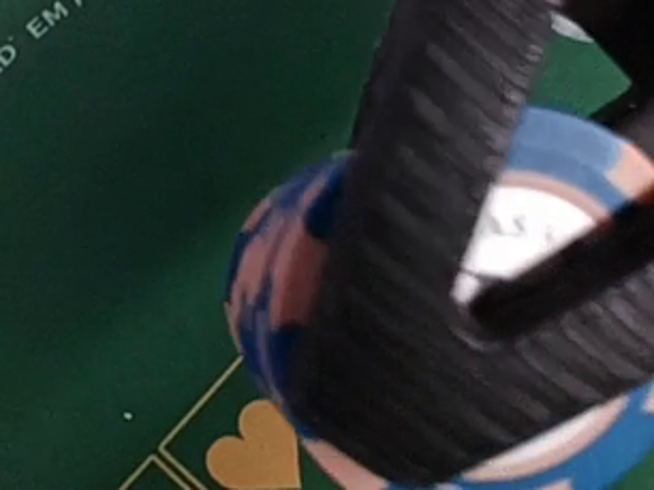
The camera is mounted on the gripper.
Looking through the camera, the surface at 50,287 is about 0.25 m away.
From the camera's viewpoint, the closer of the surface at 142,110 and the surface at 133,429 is the surface at 133,429.
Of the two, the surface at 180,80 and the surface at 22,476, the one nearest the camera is the surface at 22,476.
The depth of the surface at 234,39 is 0.28 m.
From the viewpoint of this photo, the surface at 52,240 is 0.25 m away.
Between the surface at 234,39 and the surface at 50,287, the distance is 0.12 m.
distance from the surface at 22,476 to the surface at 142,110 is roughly 0.14 m
